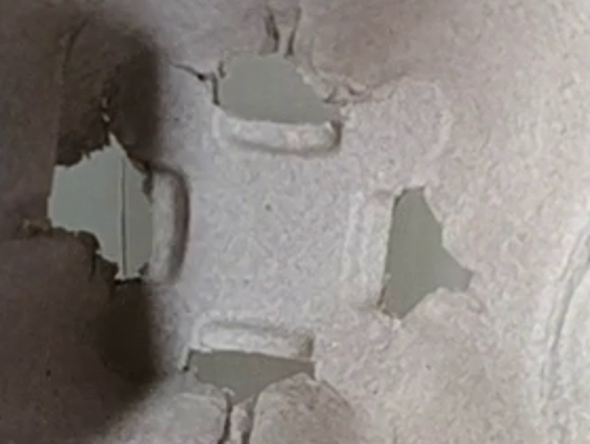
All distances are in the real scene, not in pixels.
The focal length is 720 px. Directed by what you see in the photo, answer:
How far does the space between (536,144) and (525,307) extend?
0.02 meters

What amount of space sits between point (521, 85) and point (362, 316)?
0.04m

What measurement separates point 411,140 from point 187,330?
44 mm

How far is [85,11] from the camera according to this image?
0.295 feet

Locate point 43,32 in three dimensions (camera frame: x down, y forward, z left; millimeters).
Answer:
(-25, 89, 33)

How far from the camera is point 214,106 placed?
4.00 inches

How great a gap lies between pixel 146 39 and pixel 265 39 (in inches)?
0.67

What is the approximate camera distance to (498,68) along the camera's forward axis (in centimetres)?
8.6

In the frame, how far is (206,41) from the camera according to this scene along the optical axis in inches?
3.71

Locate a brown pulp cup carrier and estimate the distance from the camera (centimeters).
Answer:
(347, 197), 10.4 centimeters

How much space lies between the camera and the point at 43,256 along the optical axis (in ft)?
0.33

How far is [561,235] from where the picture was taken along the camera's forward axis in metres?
0.08

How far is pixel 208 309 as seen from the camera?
10.7 cm

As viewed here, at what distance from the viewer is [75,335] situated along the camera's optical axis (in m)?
0.10

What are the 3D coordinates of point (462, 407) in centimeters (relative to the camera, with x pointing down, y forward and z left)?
(2.5, 9.5, -2.3)
